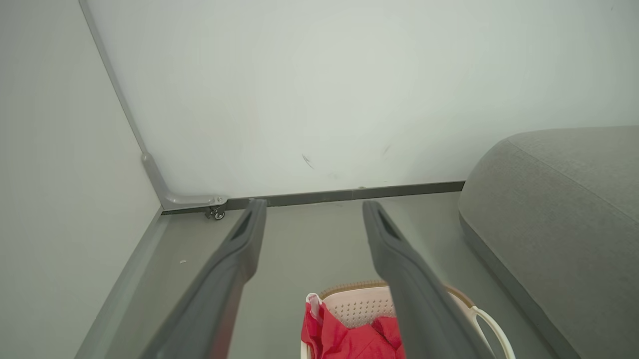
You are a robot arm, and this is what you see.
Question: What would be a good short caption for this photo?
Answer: A gripper reaches over a pale basket with red fabric inside, on a grey floor beside upholstered furniture.

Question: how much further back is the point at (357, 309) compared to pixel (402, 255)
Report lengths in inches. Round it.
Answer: 16 inches.

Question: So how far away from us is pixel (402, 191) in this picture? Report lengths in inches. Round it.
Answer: 36 inches.

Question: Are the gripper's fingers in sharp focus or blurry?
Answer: Somewhat blurry

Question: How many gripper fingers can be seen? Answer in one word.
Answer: Two

